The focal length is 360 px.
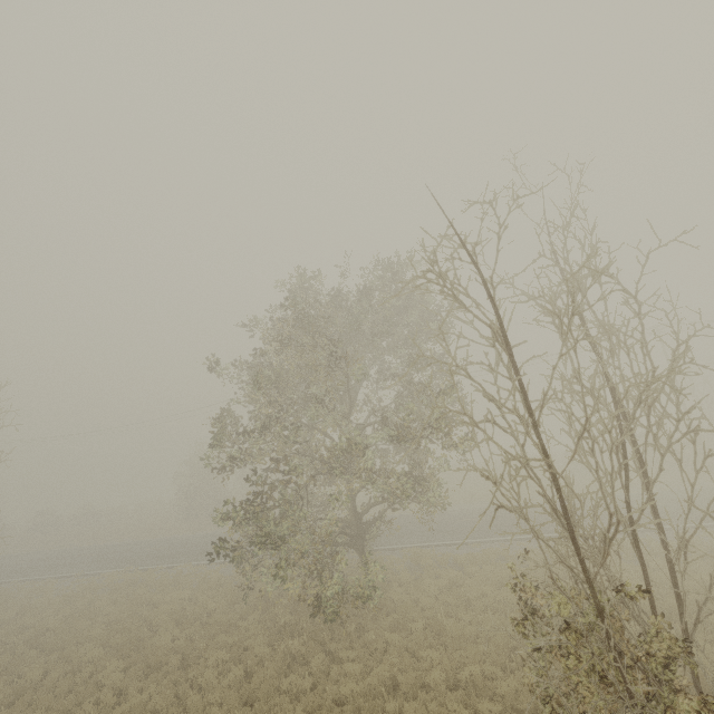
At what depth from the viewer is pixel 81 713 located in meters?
10.1

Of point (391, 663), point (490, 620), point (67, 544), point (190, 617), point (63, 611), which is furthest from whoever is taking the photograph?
point (67, 544)

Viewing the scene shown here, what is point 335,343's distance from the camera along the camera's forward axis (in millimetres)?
11914

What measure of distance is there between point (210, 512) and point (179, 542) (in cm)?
769

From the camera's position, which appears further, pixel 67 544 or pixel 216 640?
pixel 67 544

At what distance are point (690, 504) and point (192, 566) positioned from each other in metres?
24.8

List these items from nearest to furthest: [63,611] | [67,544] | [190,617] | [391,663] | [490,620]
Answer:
[391,663], [490,620], [190,617], [63,611], [67,544]

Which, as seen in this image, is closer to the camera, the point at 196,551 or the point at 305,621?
the point at 305,621

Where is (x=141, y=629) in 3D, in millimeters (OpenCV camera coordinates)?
(-8598, 10864, 14219)

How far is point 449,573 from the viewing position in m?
15.5

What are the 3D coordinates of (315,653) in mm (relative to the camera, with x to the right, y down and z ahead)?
(-1308, 9263, 11164)

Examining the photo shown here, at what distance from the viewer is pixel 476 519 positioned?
2295 cm

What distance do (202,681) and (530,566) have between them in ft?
41.9

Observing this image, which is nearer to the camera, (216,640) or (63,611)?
(216,640)

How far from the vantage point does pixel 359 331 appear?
1525 centimetres

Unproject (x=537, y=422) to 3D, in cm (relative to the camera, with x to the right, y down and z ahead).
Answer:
(238, 86, 471)

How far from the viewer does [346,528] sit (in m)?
17.1

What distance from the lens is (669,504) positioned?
67.7 feet

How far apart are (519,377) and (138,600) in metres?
21.3
